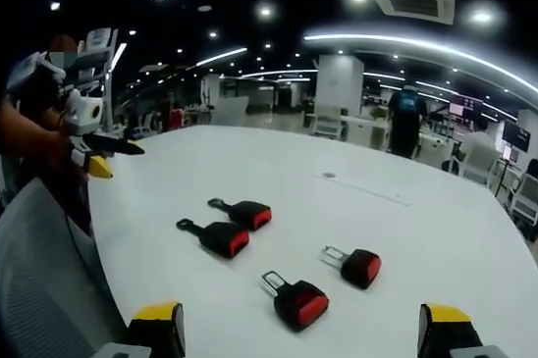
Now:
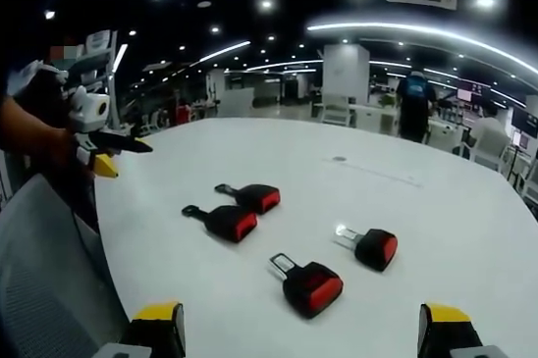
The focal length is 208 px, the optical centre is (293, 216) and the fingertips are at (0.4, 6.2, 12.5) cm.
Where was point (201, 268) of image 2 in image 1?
[196, 281]
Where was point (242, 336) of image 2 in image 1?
[237, 347]
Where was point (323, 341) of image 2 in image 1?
[310, 353]
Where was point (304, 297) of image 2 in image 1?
[293, 313]
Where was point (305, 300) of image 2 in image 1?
[294, 316]
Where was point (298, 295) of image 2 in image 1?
[288, 311]
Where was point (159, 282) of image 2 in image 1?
[155, 292]
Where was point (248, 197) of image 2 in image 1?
[241, 214]
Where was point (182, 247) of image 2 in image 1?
[177, 260]
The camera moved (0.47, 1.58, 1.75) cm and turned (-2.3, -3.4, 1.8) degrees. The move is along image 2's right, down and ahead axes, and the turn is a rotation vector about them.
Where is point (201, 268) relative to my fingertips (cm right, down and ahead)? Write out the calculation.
Same point in image 1: (196, 281)
Lens distortion: too large to triangulate
Depth by eye ≈ 24.9 cm
Right of the camera ≈ -12.2 cm
Down from the camera ≈ 6.8 cm
Offset = (right, down, depth) - fingertips = (-12.2, 6.8, 24.9) - (0.4, 6.2, 12.5) = (-12.6, 0.6, 12.4) cm
Between the fingers? no
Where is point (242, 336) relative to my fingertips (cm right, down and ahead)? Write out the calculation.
Same point in image 1: (237, 347)
Lens distortion: too large to triangulate
Depth by eye ≈ 17.4 cm
Right of the camera ≈ -5.0 cm
Down from the camera ≈ 11.7 cm
Offset = (right, down, depth) - fingertips = (-5.0, 11.7, 17.4) - (0.4, 6.2, 12.5) = (-5.4, 5.5, 4.9) cm
Between the fingers? no
